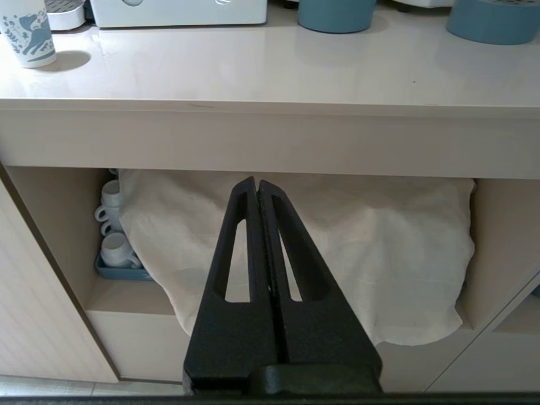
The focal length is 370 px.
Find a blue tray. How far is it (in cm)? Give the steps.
Location: (111, 273)
Opposite edges: (95, 264), (144, 280)
Apparent size = sqrt((144 - 95)^2 + (280 - 264)^2) = 52 px
Physical size: about 12.1 cm
Distance from the camera = focal length * physical size / apparent size = 370 * 12.1 / 52 = 86.1 cm
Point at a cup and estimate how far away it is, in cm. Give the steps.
Location: (16, 23)
Opposite edges: (3, 35), (49, 24)
Apparent size = sqrt((49 - 3)^2 + (35 - 24)^2) = 47 px
Physical size: about 5.9 cm
Distance from the camera = focal length * physical size / apparent size = 370 * 5.9 / 47 = 46.4 cm
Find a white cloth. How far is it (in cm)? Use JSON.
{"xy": [386, 223], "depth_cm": 69.3}
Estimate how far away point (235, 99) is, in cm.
42.9
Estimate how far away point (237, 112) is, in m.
0.438
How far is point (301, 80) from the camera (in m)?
0.463
